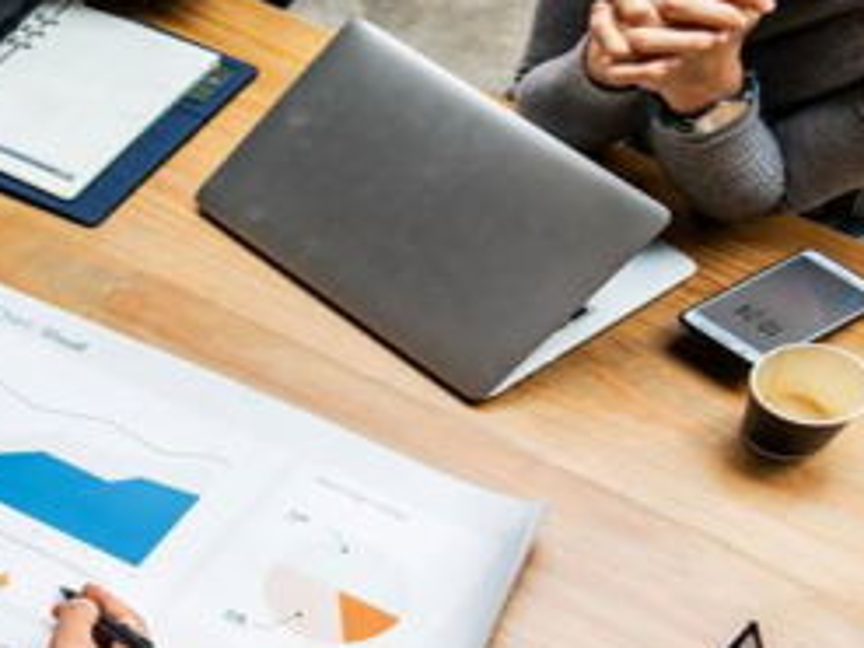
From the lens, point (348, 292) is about 1.71 m away.
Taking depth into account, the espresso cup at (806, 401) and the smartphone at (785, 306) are 0.09 m apart.
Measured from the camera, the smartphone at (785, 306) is 1.69 m away.
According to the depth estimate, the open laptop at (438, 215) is 1.67 m from the camera.
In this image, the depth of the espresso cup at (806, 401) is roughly 1.62 m.
